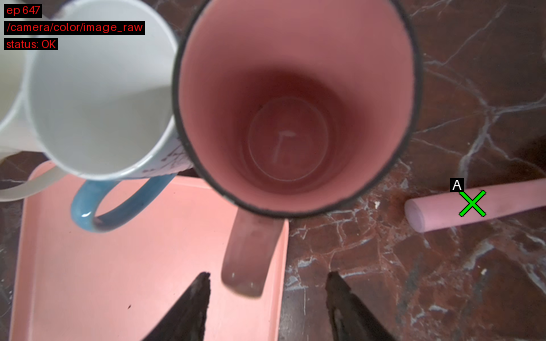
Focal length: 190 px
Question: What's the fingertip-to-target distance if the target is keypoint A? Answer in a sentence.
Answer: The straight-line distance between the gripper tips and keypoint A is 0.166 meters.

